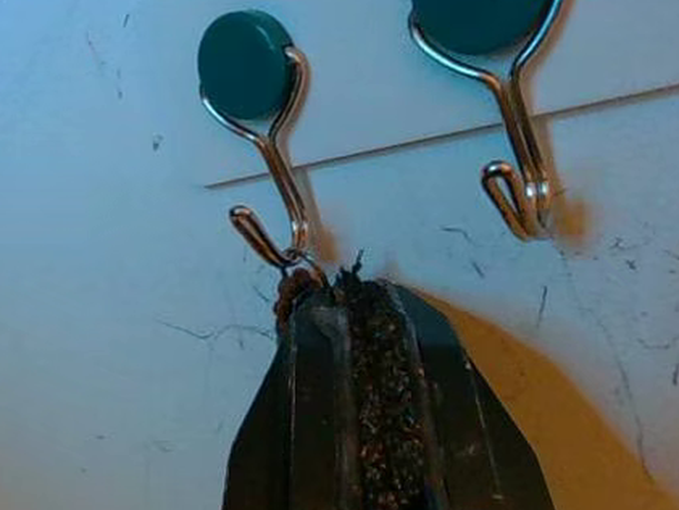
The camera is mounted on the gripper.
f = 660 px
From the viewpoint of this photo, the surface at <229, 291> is 14.2 centimeters away.
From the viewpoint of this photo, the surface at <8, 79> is 15.9 centimeters away.
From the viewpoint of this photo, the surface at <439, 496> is 6.9 centimeters away.
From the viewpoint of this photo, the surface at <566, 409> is 11.4 centimeters away.
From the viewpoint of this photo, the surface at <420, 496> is 6.9 centimeters away.
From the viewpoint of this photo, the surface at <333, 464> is 7.2 centimeters away.
